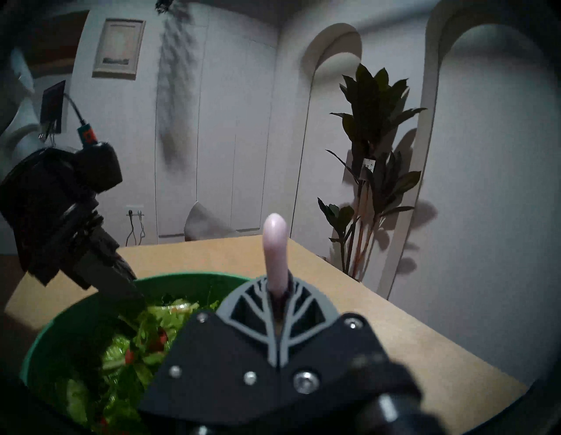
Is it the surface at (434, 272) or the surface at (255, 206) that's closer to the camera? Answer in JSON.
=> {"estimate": "surface at (434, 272)"}
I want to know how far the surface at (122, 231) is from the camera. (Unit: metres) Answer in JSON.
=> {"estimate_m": 1.97}
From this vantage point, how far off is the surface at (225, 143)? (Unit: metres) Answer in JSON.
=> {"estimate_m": 2.23}
